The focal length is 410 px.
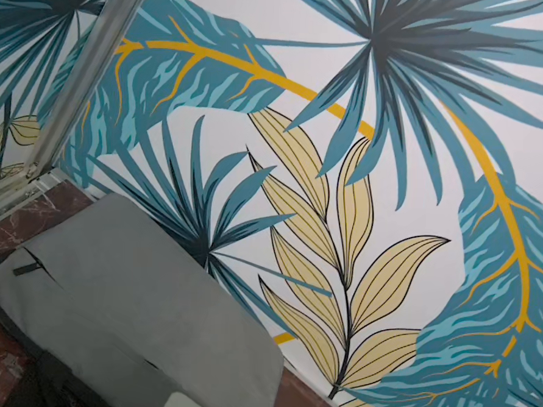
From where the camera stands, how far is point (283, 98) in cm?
61.1

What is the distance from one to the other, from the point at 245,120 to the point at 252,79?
0.06 meters

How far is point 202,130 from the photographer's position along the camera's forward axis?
0.64 metres

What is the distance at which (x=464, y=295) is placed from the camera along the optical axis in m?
0.70

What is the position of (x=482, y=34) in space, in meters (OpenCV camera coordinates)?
(0.268, -0.204, 0.557)

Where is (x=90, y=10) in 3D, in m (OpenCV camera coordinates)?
(-0.246, -0.245, 0.529)

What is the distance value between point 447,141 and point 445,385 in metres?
0.42

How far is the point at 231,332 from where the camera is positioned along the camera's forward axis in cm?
64.8

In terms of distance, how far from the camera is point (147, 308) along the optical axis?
1.813 feet

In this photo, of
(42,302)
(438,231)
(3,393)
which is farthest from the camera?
(438,231)

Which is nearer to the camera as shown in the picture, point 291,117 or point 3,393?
point 3,393

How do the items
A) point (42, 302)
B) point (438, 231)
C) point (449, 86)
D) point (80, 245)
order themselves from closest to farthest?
point (42, 302) < point (80, 245) < point (449, 86) < point (438, 231)

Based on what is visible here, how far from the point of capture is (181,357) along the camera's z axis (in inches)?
21.26

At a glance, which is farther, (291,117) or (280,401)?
(280,401)

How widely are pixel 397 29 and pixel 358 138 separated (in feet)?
0.47

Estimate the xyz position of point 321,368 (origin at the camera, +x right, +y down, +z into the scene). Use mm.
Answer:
(89, 289, 783)

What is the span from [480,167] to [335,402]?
0.48m

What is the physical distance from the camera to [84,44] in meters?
0.58

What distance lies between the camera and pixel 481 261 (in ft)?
2.21

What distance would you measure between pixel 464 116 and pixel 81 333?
0.57 meters

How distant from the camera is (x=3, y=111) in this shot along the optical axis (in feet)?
1.64

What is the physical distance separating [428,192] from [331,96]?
200 mm
